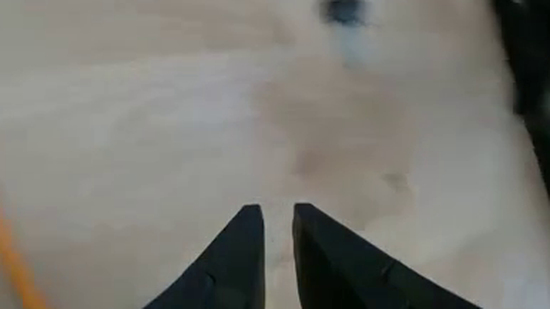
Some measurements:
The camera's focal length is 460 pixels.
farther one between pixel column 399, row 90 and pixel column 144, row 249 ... pixel column 399, row 90
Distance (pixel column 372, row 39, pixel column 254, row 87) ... 12.9 cm
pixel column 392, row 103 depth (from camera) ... 38.4 cm
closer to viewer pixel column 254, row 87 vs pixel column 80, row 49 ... pixel column 80, row 49
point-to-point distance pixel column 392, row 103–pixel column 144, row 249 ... 23.3 cm
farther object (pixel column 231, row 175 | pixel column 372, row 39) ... pixel column 372, row 39
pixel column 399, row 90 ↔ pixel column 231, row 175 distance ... 17.8 cm
